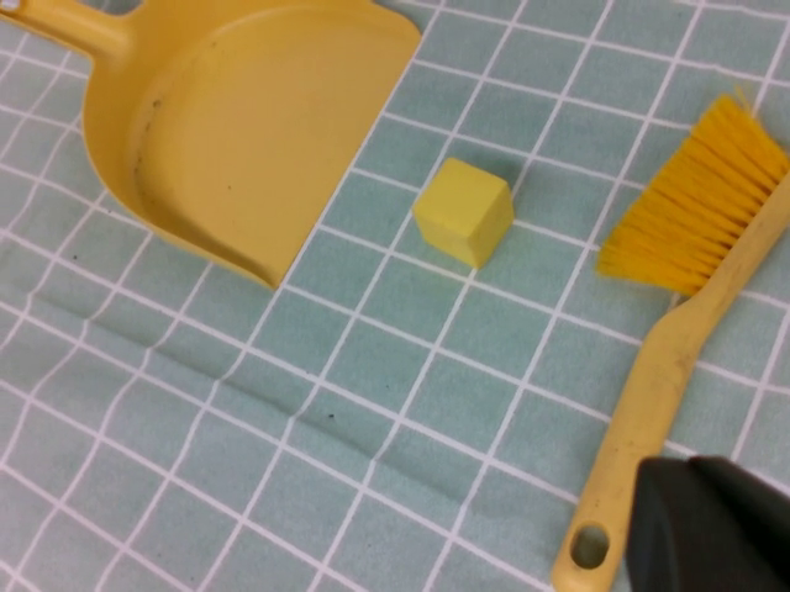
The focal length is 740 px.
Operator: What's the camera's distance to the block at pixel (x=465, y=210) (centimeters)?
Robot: approx. 35.2 cm
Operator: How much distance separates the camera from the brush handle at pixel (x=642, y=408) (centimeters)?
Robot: approx. 31.5 cm
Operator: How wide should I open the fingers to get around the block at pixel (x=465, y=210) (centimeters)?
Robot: approx. 4.7 cm
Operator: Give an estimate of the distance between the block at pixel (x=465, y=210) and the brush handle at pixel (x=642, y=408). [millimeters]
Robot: approx. 119 mm
